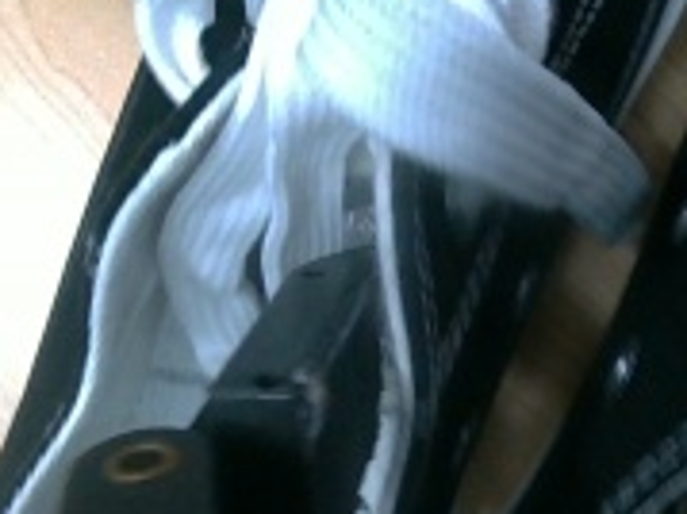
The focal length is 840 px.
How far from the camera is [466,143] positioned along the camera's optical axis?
100mm

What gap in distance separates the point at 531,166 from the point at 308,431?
48 millimetres

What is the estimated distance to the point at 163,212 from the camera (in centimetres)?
12.3

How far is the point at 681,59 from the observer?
0.498 feet

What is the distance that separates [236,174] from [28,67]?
9.2 centimetres

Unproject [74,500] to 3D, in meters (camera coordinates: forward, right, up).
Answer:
(0.067, -0.020, -0.019)

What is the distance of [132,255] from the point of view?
0.407ft

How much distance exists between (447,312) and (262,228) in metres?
0.027

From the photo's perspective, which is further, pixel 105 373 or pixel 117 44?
pixel 117 44

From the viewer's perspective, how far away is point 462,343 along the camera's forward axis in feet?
0.373

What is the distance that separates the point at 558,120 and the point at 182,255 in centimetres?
5.4

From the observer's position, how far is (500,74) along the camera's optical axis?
9.8cm

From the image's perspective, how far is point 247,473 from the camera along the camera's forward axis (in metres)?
0.074

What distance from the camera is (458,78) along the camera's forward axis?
3.86 inches

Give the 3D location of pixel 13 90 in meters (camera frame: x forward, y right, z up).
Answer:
(0.185, -0.066, 0.034)

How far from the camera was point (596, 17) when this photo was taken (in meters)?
0.117

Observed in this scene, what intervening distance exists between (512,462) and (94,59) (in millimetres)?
117

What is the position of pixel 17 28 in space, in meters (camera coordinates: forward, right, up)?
(0.187, -0.066, 0.047)

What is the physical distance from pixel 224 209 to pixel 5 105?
9.1cm
